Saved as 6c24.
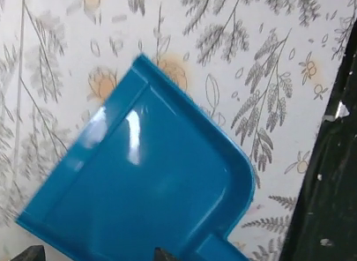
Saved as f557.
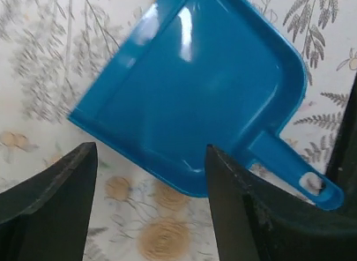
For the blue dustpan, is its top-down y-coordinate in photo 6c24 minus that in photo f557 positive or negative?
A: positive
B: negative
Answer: A
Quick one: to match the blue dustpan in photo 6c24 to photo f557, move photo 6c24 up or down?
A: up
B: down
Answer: A
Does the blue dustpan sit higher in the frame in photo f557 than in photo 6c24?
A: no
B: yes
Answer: B
